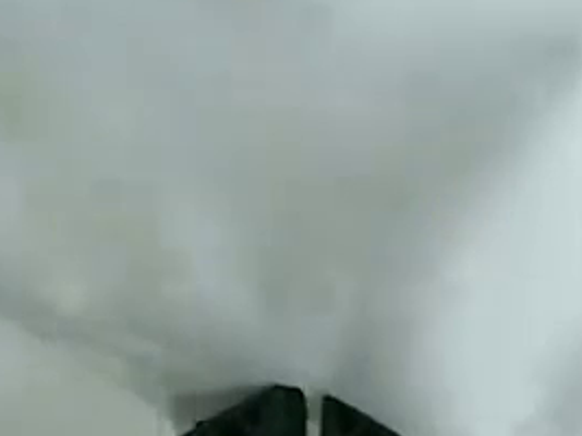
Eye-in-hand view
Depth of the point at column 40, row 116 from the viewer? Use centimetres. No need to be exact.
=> approx. 14 centimetres
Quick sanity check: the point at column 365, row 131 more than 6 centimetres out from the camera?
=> yes
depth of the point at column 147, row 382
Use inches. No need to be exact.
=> approx. 6 inches
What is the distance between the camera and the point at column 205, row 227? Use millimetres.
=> approx. 147 millimetres
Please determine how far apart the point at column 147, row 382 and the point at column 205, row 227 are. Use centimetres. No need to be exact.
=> approx. 3 centimetres
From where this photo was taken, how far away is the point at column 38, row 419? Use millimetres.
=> approx. 154 millimetres
